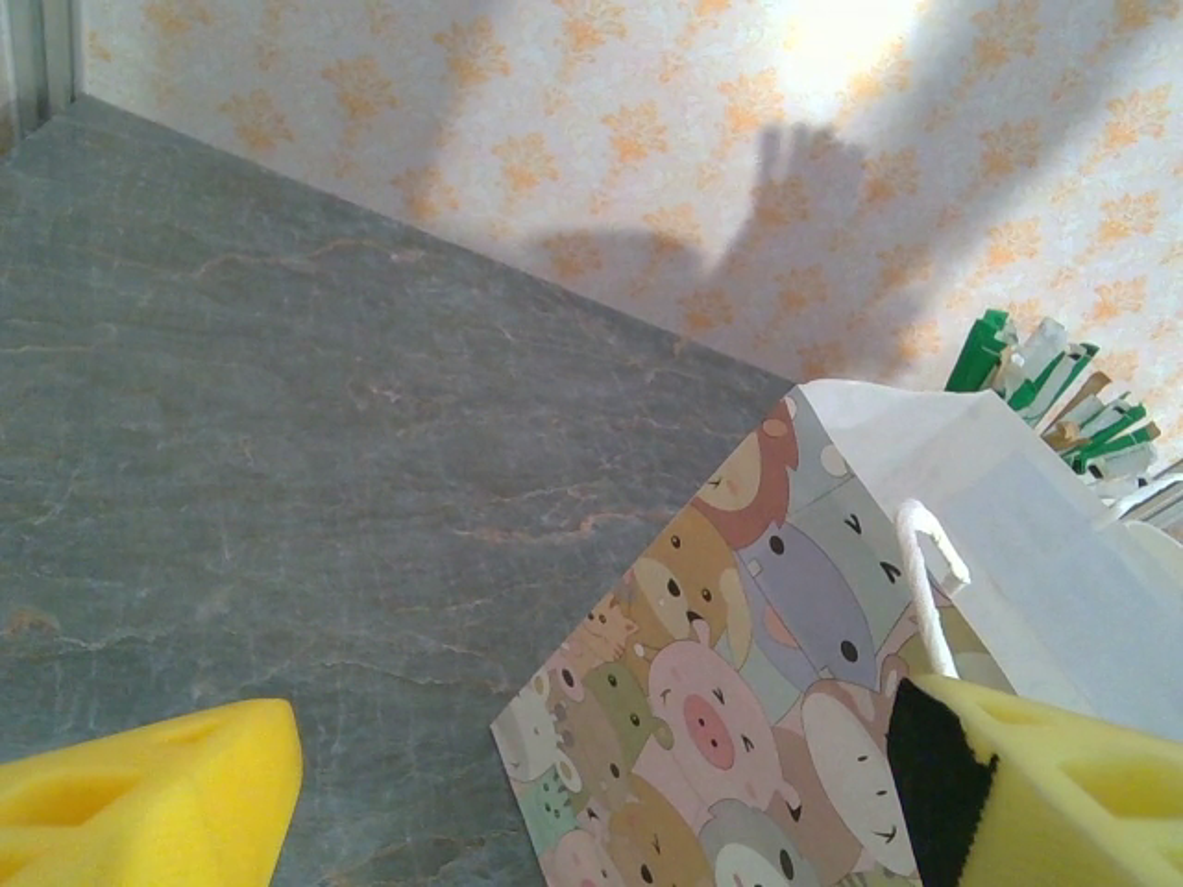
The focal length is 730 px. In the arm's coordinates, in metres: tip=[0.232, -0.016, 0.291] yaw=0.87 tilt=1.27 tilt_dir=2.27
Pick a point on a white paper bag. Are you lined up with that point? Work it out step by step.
White paper bag: at (1078, 614)
Going straight down, the gripper lands: below the image
Error right in the image ~ 0.218 m
Error up in the image ~ 0.097 m
Image right, in the arm's axes = (cos(yaw), sin(yaw)) = (cos(0.87), sin(0.87)) = (0.645, 0.764)
Image up, in the arm's axes = (-sin(yaw), cos(yaw)) = (-0.764, 0.645)
Move = error right * image right + error up * image up = 0.218 * (0.645, 0.764) + 0.097 * (-0.764, 0.645) = (0.067, 0.229) m
New position = tip + move = (0.232, -0.016) + (0.067, 0.229) = (0.299, 0.213) m
Distance to move = sqrt(0.067**2 + 0.229**2) = 0.239 m
Lined up (within 0.02 m)? 0.239 >= 0.02, so no
